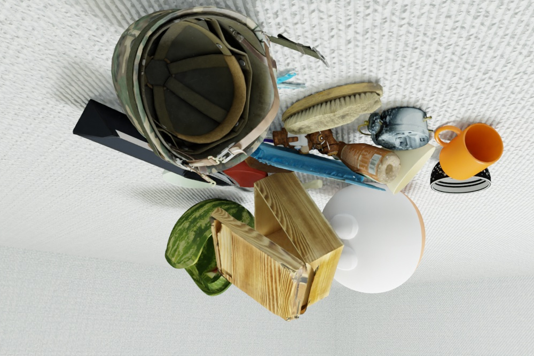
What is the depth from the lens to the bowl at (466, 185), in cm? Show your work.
Edges: (430, 176), (491, 183)
True size parallel to the image plane ≈ 12.6 cm
Size in pixels = sqrt((491 - 430)^2 + (183 - 176)^2) = 61 px
Focal length ≈ 490 px
Depth = focal length * true size / size in pixels = 490 * 12.6 / 61 = 101.2 cm
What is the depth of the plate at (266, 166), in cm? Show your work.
Edges: (246, 157), (289, 172)
True size parallel to the image plane ≈ 9.5 cm
Size in pixels = sqrt((289 - 246)^2 + (172 - 157)^2) = 46 px
Depth = focal length * true size / size in pixels = 490 * 9.5 / 46 = 101.2 cm
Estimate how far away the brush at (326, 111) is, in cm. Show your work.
Edges: (283, 123), (382, 91)
True size parallel to the image plane ≈ 16.9 cm
Size in pixels = sqrt((382 - 283)^2 + (123 - 91)^2) = 104 px
Depth = focal length * true size / size in pixels = 490 * 16.9 / 104 = 79.6 cm
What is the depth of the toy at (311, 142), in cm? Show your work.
Edges: (272, 134), (344, 143)
True size parallel to the image plane ≈ 13.3 cm
Size in pixels = sqrt((344 - 272)^2 + (143 - 134)^2) = 73 px
Depth = focal length * true size / size in pixels = 490 * 13.3 / 73 = 89.3 cm
